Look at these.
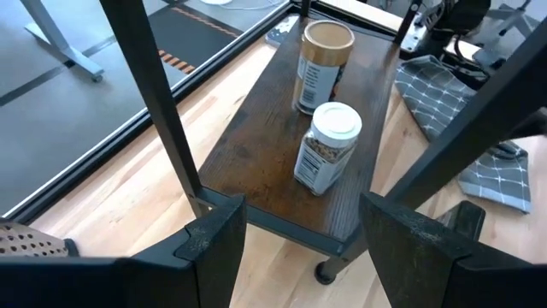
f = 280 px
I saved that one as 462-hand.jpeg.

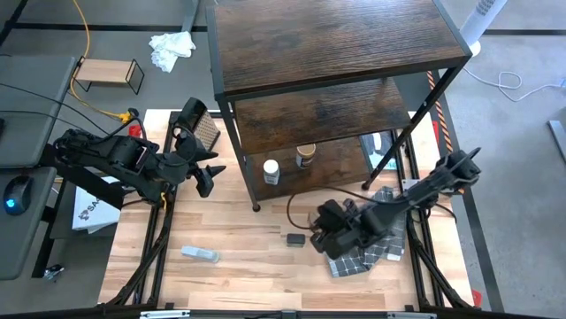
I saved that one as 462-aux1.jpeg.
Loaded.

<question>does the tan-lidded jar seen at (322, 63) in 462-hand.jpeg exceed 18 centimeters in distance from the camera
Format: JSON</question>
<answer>{"value": true}</answer>
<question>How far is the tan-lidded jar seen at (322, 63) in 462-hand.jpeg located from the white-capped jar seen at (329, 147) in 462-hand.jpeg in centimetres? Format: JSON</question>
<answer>{"value_cm": 12.0}</answer>
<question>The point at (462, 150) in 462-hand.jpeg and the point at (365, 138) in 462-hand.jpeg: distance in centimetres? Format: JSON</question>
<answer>{"value_cm": 25.4}</answer>
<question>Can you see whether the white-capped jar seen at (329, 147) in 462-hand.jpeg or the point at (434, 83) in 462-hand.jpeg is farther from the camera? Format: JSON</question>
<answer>{"value": "point at (434, 83) in 462-hand.jpeg"}</answer>
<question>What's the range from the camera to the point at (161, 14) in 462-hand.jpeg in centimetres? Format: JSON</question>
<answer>{"value_cm": 215.3}</answer>
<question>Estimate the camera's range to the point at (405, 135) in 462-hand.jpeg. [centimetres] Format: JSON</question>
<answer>{"value_cm": 54.2}</answer>
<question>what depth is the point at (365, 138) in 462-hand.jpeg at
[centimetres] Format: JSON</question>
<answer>{"value_cm": 38.2}</answer>
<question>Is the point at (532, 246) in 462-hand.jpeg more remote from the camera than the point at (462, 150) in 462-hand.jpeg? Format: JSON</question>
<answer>{"value": true}</answer>
